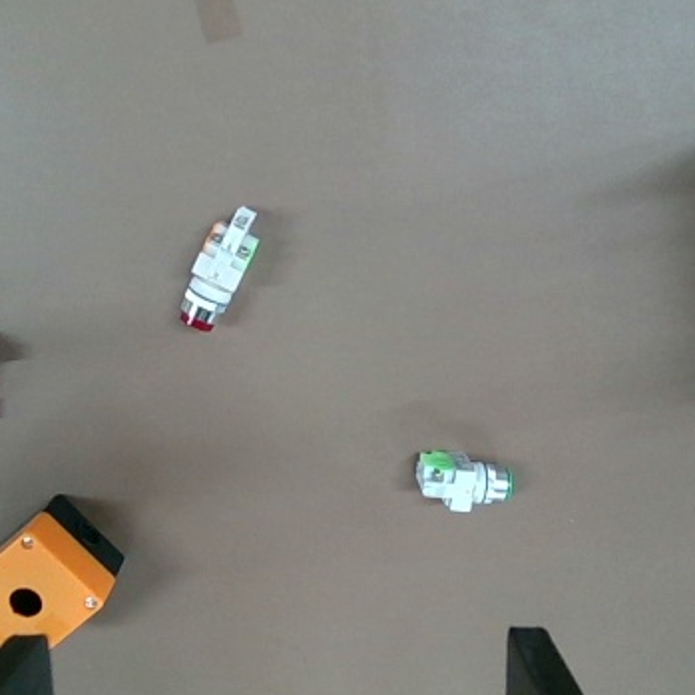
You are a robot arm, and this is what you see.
What's the lateral misalignment of the orange box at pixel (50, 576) relative to the jaws (mm)? Tell me briefly. -> 174 mm left, approximately.
i need the depth for the orange box
In mm, please. Tell me briefly. -> Approximately 500 mm.
